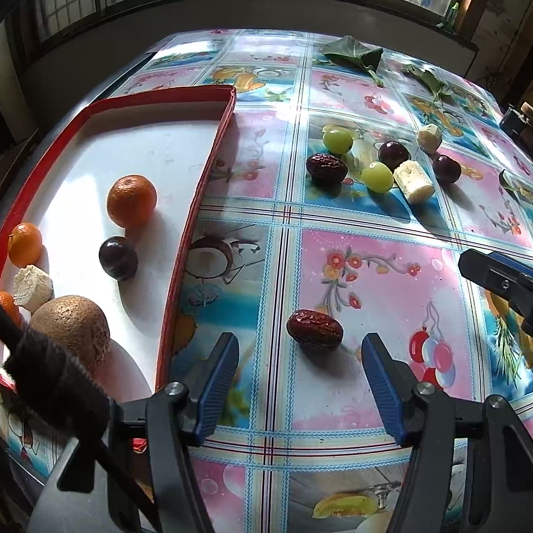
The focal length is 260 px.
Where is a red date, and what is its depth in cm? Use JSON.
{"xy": [314, 329], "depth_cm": 12.5}
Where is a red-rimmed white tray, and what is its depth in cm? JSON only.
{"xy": [215, 145], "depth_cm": 15.9}
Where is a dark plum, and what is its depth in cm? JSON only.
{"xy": [118, 258], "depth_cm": 12.2}
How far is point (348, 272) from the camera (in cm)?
16.4
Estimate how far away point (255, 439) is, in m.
0.114
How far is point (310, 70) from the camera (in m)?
0.302
